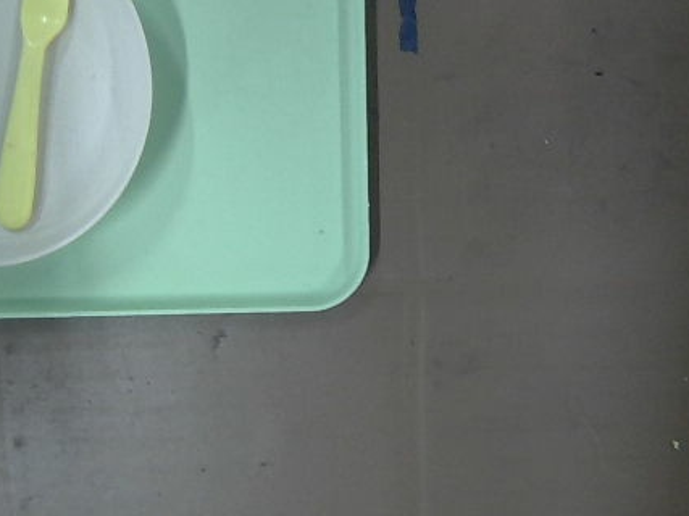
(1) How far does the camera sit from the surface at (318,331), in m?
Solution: approximately 0.449 m
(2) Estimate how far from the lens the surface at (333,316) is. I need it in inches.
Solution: approximately 17.7 in
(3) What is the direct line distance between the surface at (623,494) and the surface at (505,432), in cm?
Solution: approximately 8.6 cm
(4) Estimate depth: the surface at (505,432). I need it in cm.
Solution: approximately 46.2 cm
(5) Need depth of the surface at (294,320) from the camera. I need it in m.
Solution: approximately 0.448 m
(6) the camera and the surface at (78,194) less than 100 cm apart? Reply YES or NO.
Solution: YES
